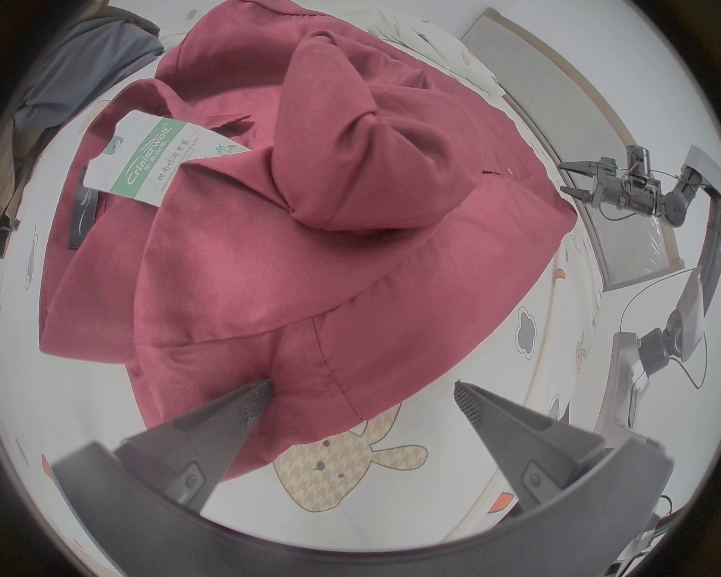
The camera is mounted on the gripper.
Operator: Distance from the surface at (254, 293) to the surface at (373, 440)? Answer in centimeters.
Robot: 9.1 centimeters
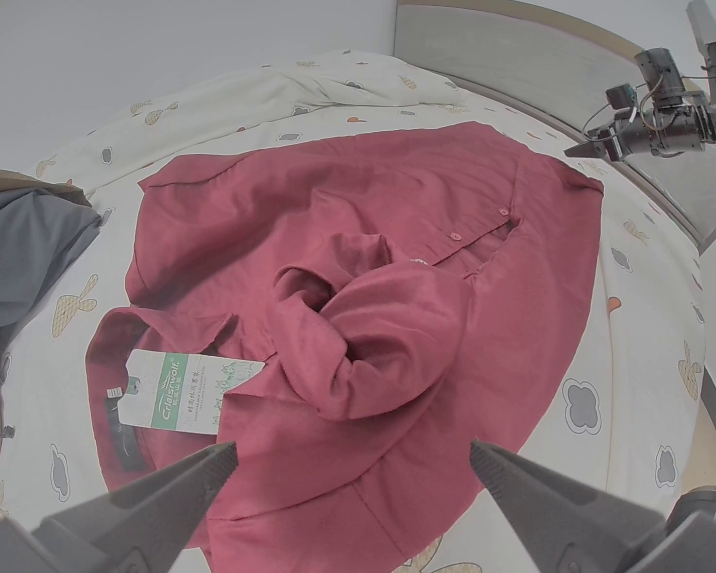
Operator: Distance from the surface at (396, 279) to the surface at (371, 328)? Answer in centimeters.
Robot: 3.2 centimeters
